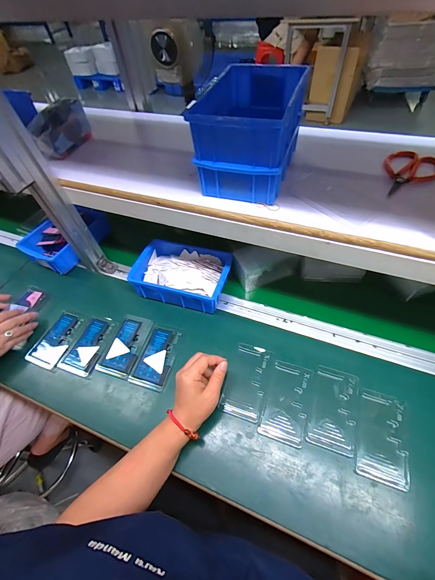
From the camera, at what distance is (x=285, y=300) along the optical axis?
3.121ft

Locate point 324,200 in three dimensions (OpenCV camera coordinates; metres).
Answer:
(0.164, -0.138, 0.411)

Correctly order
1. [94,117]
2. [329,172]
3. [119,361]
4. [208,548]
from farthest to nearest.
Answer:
1. [94,117]
2. [119,361]
3. [329,172]
4. [208,548]

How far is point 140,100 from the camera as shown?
0.641 metres

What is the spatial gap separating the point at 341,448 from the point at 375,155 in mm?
489

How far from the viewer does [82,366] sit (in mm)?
521

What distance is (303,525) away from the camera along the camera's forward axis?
366 mm

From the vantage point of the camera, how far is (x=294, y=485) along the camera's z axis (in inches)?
15.42

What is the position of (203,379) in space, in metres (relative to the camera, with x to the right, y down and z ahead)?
(-0.023, 0.151, 0.453)

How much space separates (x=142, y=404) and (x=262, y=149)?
0.450 meters

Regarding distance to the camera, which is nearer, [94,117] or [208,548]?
[208,548]

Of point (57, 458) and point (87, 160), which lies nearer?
point (87, 160)

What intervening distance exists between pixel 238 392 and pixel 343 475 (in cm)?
19.2

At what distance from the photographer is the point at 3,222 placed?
1092 millimetres

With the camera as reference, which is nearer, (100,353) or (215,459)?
(215,459)

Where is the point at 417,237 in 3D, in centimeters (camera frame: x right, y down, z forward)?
(26.1, -6.9, 34.9)

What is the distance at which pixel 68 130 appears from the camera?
0.529 metres

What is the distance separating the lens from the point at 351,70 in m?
2.142

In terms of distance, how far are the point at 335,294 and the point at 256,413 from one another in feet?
2.041

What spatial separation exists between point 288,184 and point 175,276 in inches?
11.20

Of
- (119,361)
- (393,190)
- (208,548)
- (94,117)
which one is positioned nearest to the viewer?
(208,548)

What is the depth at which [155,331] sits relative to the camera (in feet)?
1.804

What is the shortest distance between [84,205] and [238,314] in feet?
1.282
